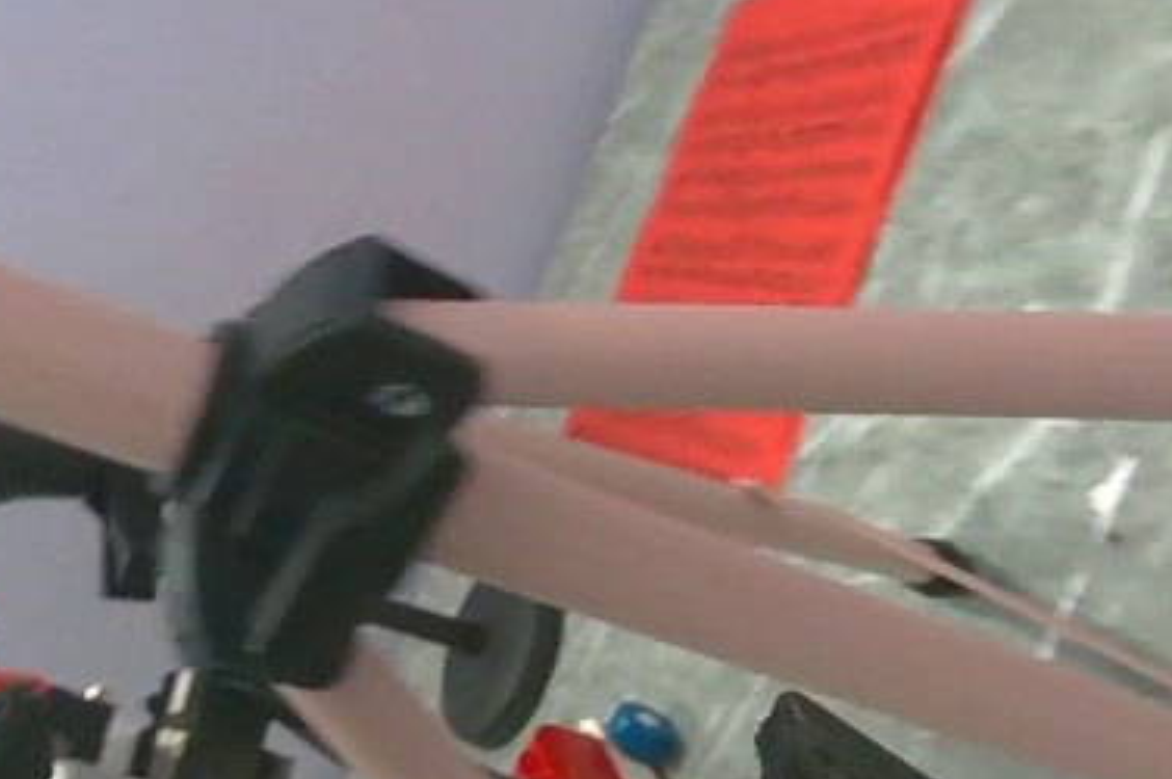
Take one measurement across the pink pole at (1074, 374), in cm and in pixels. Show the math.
Actual span ~ 1.3 cm
Endpoints: (1074, 414), (1076, 312)
Span in pixels = sqrt((1076 - 1074)**2 + (414 - 312)**2) = 102 px
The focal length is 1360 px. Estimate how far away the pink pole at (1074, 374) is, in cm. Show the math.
Distance = focal length * actual span / span in pixels = 1360 * 1.3 / 102 = 17.3 cm
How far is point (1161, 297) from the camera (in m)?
0.41
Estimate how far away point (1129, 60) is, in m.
0.46
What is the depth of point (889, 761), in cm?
11.5
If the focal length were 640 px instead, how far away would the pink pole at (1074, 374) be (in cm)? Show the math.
Distance = focal length * actual span / span in pixels = 640 * 1.3 / 102 = 8.2 cm
